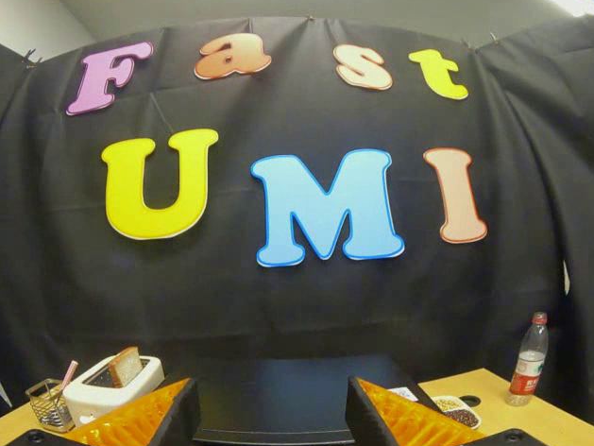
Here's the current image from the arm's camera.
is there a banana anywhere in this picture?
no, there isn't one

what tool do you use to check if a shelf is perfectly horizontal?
a spirit level

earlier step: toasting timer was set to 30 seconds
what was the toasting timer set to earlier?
the timer was set to 30 seconds.

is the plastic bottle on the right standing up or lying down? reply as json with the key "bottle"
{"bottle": "upright"}

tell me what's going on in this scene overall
a black cloth hangs across the back with big colourful letters on it spelling "fast umi". below it are light wooden surfaces with a white toaster holding a slice of bread and a wire basket on the left, and a bottle on the right. two orange gripper fingers poke in from the bottom of the view.

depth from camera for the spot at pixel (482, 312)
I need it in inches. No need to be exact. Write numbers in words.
Twenty-eight inches.

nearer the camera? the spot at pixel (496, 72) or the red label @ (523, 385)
The red label @ (523, 385).

